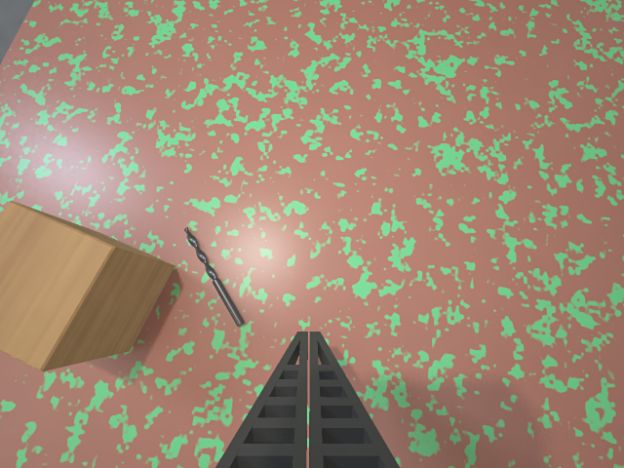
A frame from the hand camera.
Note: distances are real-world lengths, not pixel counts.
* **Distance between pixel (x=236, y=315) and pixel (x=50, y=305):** 78 mm
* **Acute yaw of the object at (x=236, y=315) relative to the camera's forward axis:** 34°
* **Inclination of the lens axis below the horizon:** 76°
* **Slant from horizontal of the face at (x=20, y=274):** 0°
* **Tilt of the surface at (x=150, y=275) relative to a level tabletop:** 90°
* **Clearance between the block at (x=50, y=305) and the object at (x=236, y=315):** 13 mm
